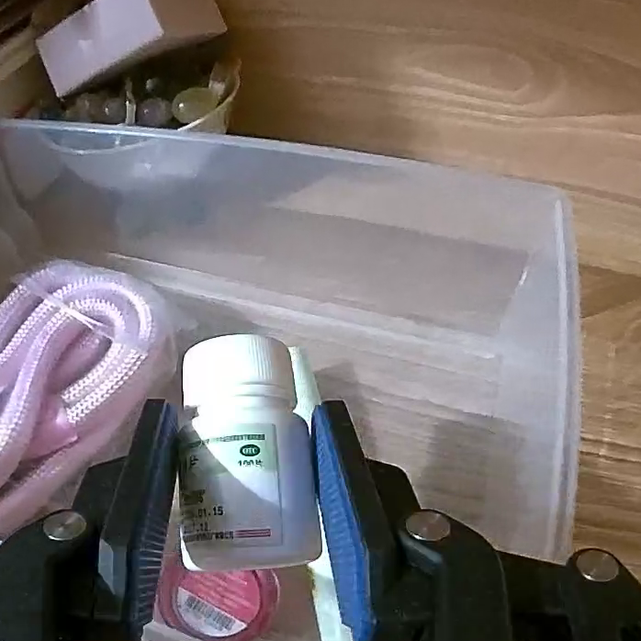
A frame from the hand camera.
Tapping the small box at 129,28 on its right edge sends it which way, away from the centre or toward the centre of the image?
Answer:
away from the centre
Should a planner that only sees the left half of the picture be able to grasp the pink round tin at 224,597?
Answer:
yes
